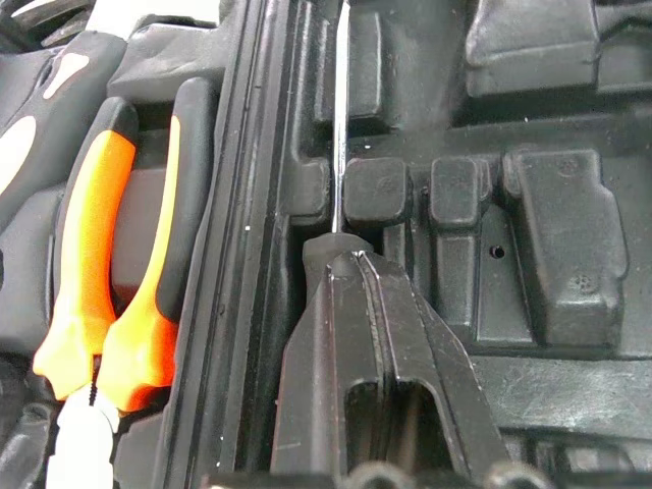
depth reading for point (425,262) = 10 cm.
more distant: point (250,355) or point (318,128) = Point (318,128).
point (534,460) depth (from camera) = 9 cm.
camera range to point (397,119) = 13 cm.
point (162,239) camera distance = 11 cm.
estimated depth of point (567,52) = 11 cm.
